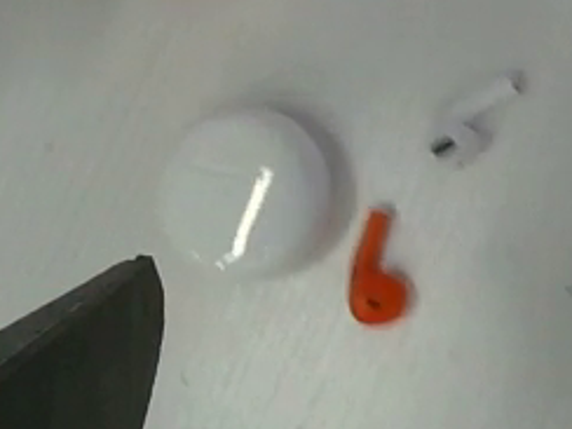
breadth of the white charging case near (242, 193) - 47 millimeters
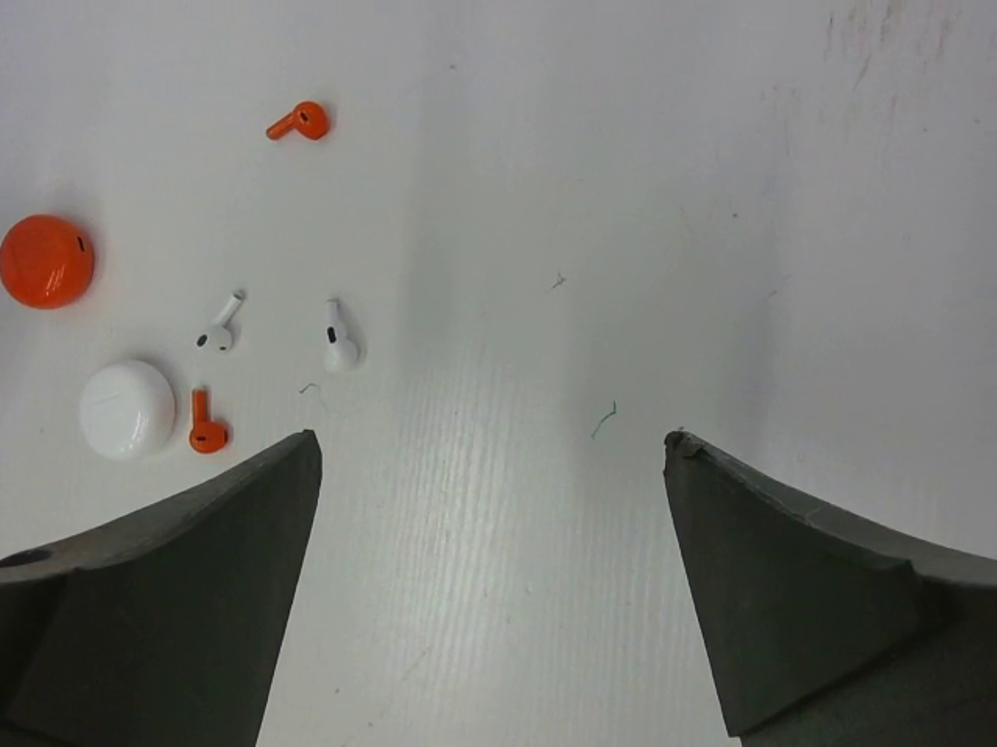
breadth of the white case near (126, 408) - 47 millimeters
